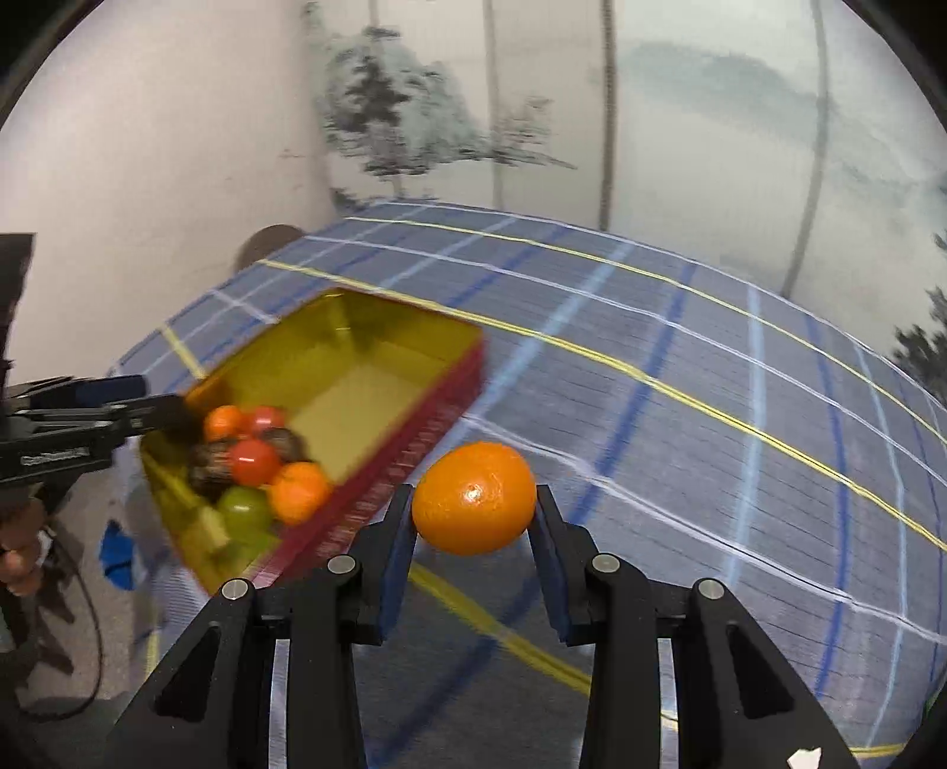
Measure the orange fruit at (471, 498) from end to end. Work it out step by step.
Real size ≈ 3.6 cm
Edges: (413, 498), (535, 498)
Apparent size = 535 - 413 = 122 px
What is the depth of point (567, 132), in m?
0.73
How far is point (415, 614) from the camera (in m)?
0.16
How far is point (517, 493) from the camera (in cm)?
9.9
